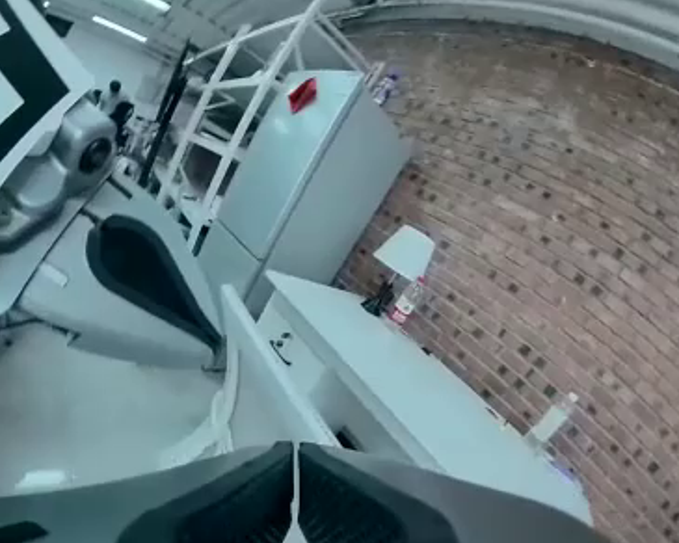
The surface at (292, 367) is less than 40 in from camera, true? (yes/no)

Yes

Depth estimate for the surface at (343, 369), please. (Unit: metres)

The surface at (343, 369) is at a depth of 0.685 m.

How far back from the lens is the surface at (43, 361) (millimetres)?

In this image, the depth of the surface at (43, 361) is roughly 699 mm.

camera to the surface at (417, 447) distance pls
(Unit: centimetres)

The camera is separated from the surface at (417, 447) by 52.2 cm.

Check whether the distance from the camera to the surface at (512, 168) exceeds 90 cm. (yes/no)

Yes

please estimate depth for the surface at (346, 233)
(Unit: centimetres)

The distance from the camera to the surface at (346, 233) is 141.4 cm.

